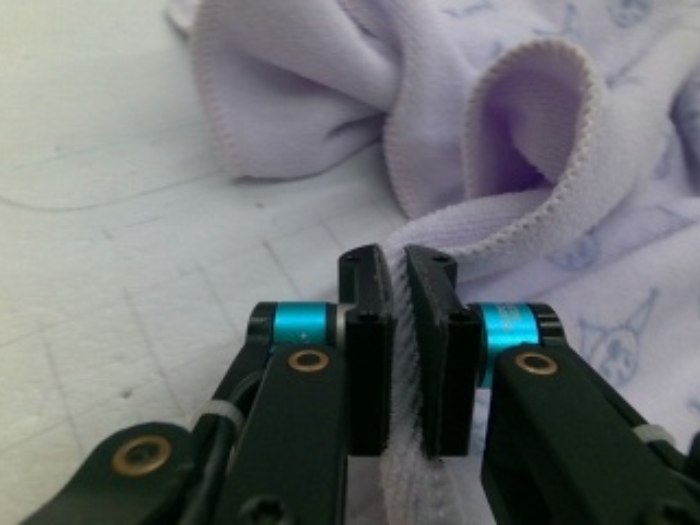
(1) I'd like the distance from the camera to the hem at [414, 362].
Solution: 90 millimetres from the camera.
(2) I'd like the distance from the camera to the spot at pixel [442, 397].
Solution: 78 millimetres from the camera.
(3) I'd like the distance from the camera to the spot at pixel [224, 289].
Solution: 126 millimetres from the camera.
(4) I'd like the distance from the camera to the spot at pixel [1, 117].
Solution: 149 millimetres from the camera.
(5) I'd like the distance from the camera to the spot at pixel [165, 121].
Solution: 161 millimetres from the camera.
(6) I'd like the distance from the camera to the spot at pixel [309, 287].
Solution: 131 millimetres from the camera.
